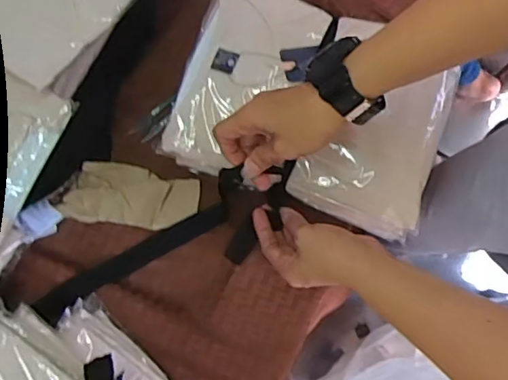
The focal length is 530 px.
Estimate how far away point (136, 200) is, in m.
0.594
